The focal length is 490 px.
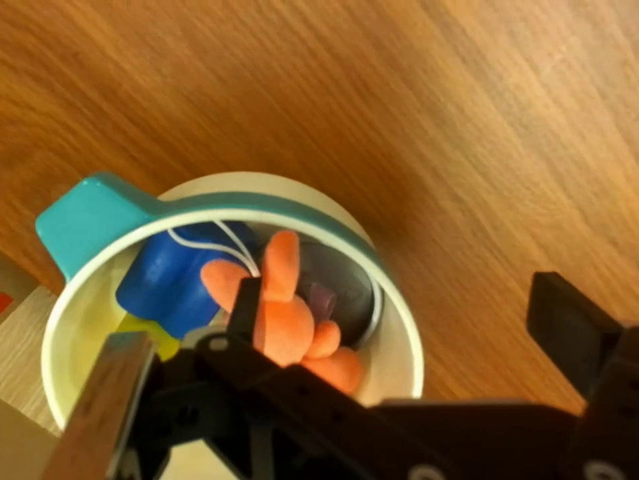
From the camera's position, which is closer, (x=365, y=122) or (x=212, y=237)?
(x=212, y=237)

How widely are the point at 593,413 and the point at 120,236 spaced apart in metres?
0.128

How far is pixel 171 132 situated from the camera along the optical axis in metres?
0.192

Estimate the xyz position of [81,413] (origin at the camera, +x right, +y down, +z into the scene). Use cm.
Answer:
(-4.4, 3.2, 9.0)

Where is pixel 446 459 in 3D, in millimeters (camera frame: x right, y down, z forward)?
(20, 35, 78)

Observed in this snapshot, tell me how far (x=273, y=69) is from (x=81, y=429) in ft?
0.465

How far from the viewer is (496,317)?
0.231 meters

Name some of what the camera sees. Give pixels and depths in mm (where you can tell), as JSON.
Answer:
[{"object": "teal handle", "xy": [92, 220], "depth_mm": 150}, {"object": "soft orange toy", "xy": [287, 330]}]

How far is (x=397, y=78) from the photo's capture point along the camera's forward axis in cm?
18.8

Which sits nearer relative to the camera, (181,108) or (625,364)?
(625,364)

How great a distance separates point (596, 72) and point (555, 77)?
1.6cm

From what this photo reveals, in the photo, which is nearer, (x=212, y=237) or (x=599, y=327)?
(x=599, y=327)

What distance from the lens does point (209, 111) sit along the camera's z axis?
0.621 feet

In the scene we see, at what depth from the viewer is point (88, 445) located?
83mm

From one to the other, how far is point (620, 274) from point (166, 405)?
0.207 metres

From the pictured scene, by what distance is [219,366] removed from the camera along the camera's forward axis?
106 mm

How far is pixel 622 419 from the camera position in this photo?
83 millimetres

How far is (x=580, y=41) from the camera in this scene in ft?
0.608
